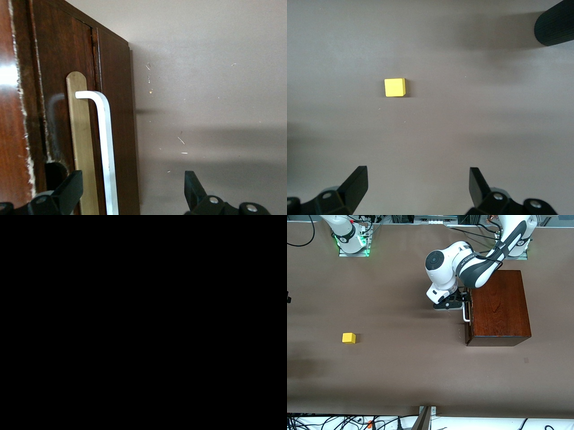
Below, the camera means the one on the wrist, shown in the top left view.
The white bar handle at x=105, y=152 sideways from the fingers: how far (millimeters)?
28 left
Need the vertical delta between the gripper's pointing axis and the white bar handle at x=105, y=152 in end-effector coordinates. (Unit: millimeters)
19 up
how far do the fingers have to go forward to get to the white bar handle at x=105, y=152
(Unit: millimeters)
8
